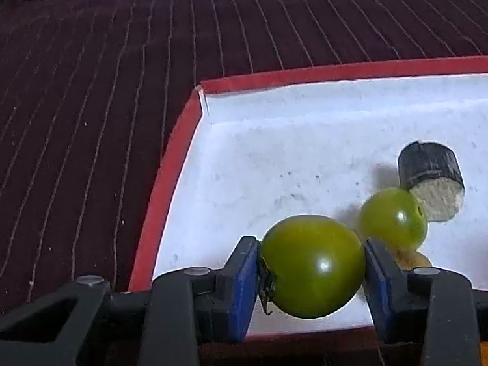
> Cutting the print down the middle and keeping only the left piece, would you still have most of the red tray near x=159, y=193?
yes
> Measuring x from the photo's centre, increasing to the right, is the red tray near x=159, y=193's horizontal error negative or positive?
negative
